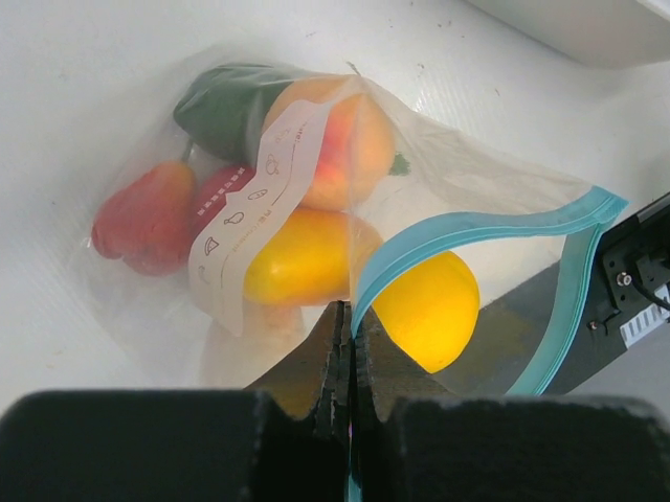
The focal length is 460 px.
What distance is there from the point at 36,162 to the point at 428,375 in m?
0.330

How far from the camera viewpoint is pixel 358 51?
35.3 centimetres

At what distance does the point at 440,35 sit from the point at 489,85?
59 millimetres

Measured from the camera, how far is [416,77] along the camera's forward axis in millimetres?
366

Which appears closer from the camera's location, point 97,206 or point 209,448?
point 209,448

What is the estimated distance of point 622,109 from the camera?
1.362 feet

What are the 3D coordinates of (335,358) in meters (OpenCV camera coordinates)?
(0.000, 0.022, 0.094)

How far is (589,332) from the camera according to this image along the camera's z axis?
1.449ft

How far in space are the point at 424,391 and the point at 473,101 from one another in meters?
0.354

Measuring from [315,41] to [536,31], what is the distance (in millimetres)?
178

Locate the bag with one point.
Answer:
(464,173)

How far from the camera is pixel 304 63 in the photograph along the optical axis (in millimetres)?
345

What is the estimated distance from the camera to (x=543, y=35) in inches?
14.01

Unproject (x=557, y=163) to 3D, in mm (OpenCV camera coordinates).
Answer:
(205, -80, 407)

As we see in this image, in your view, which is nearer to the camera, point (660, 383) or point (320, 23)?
point (320, 23)

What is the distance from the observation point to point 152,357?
0.351 m

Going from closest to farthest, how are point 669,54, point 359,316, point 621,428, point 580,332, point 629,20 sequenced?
point 621,428, point 359,316, point 629,20, point 669,54, point 580,332

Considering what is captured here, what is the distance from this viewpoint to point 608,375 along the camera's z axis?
46.1 centimetres
